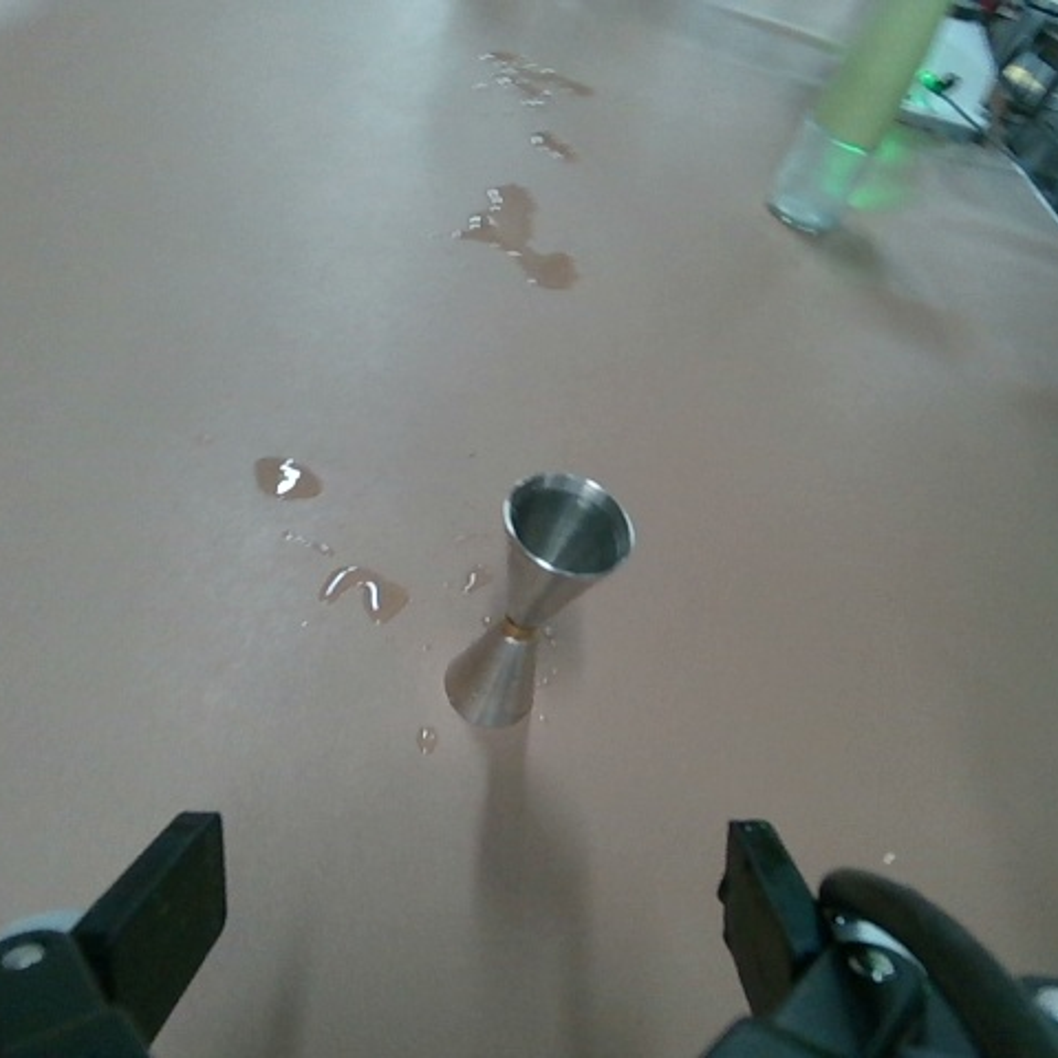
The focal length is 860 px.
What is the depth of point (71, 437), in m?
0.415
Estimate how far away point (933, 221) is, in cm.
91.1
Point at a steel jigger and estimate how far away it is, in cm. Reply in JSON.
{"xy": [541, 598], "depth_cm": 31.9}
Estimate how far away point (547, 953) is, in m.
0.322
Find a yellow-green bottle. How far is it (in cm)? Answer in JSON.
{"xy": [843, 135], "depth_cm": 74.2}
